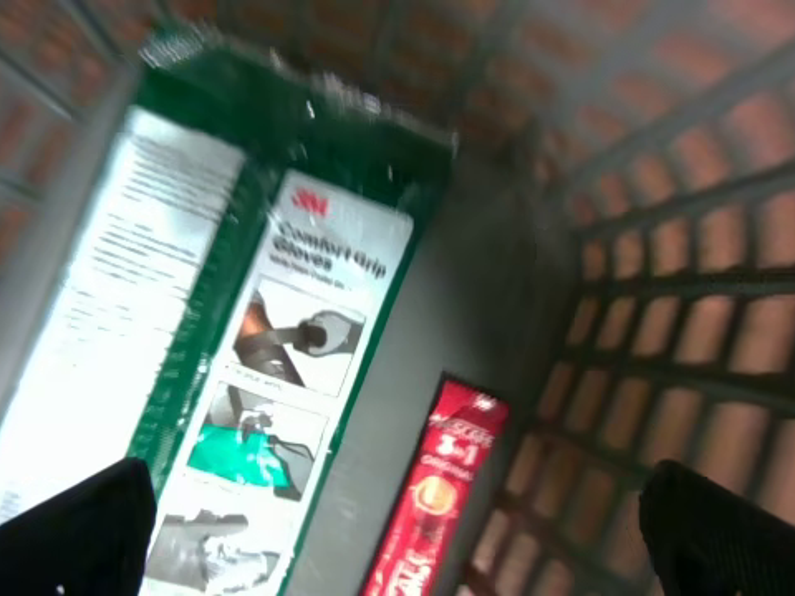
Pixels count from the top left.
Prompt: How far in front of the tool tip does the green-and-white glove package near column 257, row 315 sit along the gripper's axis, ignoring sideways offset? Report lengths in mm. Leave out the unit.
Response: 137

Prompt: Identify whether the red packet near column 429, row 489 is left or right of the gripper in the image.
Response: right

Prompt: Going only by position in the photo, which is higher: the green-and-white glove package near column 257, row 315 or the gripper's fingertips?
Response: the green-and-white glove package near column 257, row 315

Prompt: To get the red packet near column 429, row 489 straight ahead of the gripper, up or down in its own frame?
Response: down

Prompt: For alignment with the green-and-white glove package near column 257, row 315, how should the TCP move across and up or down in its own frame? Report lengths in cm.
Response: 5.9 to the left, 3.8 down

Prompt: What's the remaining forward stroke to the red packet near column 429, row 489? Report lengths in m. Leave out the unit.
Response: 0.116

